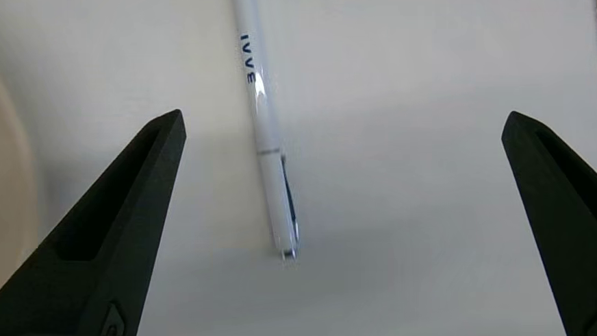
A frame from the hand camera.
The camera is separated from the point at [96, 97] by 22 centimetres.
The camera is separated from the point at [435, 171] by 26 centimetres.
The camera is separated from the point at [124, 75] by 23 centimetres.
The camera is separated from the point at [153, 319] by 24 centimetres.
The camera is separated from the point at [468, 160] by 26 centimetres.
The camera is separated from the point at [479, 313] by 27 centimetres.
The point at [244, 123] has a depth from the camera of 24 centimetres.
